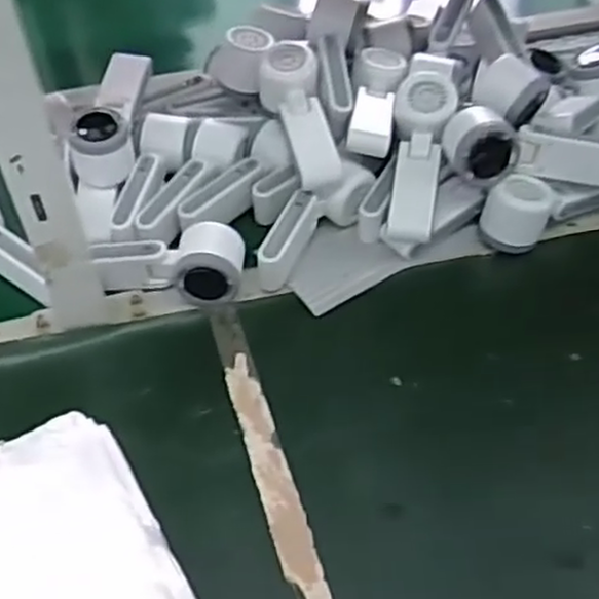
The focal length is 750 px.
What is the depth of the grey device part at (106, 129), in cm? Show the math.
Edge pixels: (120, 52), (94, 188)
Real size ≈ 13.7 cm
Apparent size = sqrt((120 - 94)^2 + (188 - 52)^2) = 138 px
Distance = focal length * real size / apparent size = 750 * 13.7 / 138 = 74.5 cm
